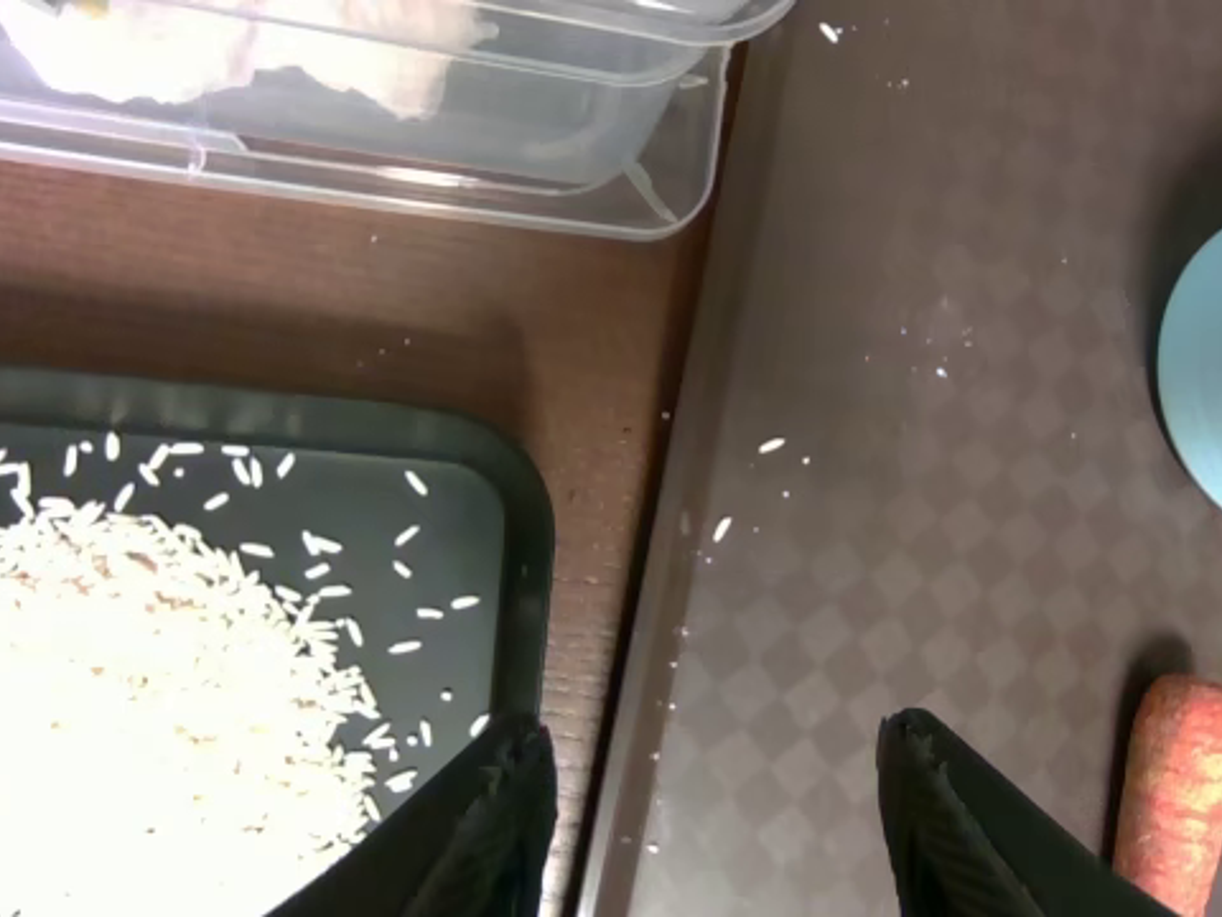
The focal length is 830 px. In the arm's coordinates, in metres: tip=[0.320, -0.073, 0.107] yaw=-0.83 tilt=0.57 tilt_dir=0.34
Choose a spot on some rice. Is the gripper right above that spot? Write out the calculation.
Rice: pixel (110, 686)
Going straight down, the gripper lands at: (593, 620)
Offset right in the image ~ -0.106 m
Offset up in the image ~ -0.013 m
Image right, in the arm's axes = (cos(yaw), sin(yaw)) = (cos(-0.83), sin(-0.83)) = (0.675, -0.738)
Image up, in the arm's axes = (-sin(yaw), cos(yaw)) = (0.738, 0.675)
Move = offset right * image right + offset up * image up = -0.106 * (0.675, -0.738) + (-0.013) * (0.738, 0.675) = (-0.081, 0.069) m
Target = tip + move = (0.320, -0.073) + (-0.081, 0.069) = (0.239, -0.004) m
Distance to move = sqrt((-0.081)**2 + 0.069**2) = 0.106 m
Lined up (within 0.02 m)? 0.106 >= 0.02, so no
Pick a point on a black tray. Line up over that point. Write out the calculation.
Black tray: pixel (479, 551)
Going straight down, the gripper lands at: (593, 620)
Offset right in the image ~ -0.028 m
Offset up in the image ~ 0.017 m
Image right, in the arm's axes = (cos(yaw), sin(yaw)) = (cos(-0.83), sin(-0.83)) = (0.675, -0.738)
Image up, in the arm's axes = (-sin(yaw), cos(yaw)) = (0.738, 0.675)
Move = offset right * image right + offset up * image up = -0.028 * (0.675, -0.738) + 0.017 * (0.738, 0.675) = (-0.006, 0.032) m
Target = tip + move = (0.320, -0.073) + (-0.006, 0.032) = (0.314, -0.041) m
Distance to move = sqrt((-0.006)**2 + 0.032**2) = 0.033 m
Lined up before moving (within 0.02 m)? 0.033 >= 0.02, so no
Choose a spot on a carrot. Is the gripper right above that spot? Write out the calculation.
Carrot: pixel (1187, 750)
Going straight down, the gripper lands at: (593, 620)
Offset right in the image ~ 0.154 m
Offset up in the image ~ -0.034 m
Image right, in the arm's axes = (cos(yaw), sin(yaw)) = (cos(-0.83), sin(-0.83)) = (0.675, -0.738)
Image up, in the arm's axes = (-sin(yaw), cos(yaw)) = (0.738, 0.675)
Move = offset right * image right + offset up * image up = 0.154 * (0.675, -0.738) + (-0.034) * (0.738, 0.675) = (0.079, -0.137) m
Target = tip + move = (0.320, -0.073) + (0.079, -0.137) = (0.399, -0.210) m
Distance to move = sqrt(0.079**2 + (-0.137)**2) = 0.158 m
Lined up (within 0.02 m)? 0.158 >= 0.02, so no
